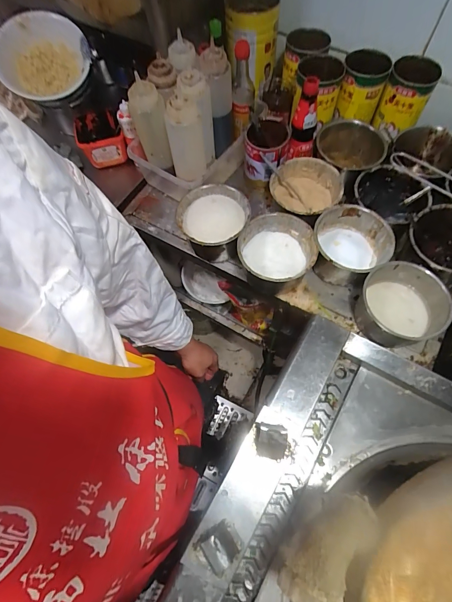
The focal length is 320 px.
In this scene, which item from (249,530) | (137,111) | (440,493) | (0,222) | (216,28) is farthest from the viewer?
(216,28)

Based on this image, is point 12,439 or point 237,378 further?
point 237,378

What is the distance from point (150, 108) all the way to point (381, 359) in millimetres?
657

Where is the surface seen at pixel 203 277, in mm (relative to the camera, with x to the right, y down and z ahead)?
(-77, -78, 1107)

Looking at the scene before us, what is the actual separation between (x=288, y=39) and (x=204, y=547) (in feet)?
3.397

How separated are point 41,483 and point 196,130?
2.034 feet

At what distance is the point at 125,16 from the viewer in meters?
0.705

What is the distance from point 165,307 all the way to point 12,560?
0.342m

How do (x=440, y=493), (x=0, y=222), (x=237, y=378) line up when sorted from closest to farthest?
(x=0, y=222), (x=440, y=493), (x=237, y=378)

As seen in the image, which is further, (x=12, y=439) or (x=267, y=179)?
(x=267, y=179)

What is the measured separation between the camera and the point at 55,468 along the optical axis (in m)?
0.230

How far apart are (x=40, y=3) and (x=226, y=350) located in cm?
123.6

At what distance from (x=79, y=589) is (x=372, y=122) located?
952 millimetres

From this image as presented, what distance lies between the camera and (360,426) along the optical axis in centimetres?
59.8

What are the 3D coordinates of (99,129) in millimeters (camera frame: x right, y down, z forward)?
(-335, -452, 867)

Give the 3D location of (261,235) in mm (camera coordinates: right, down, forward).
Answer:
(79, -144, 720)

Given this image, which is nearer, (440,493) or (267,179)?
(440,493)

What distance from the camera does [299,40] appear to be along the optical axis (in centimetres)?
75.3

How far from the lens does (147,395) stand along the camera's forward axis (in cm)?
31.7

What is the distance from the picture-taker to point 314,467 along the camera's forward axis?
586 millimetres

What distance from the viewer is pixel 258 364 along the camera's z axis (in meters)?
1.433

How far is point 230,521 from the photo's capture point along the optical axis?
516 mm

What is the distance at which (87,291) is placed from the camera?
0.820ft
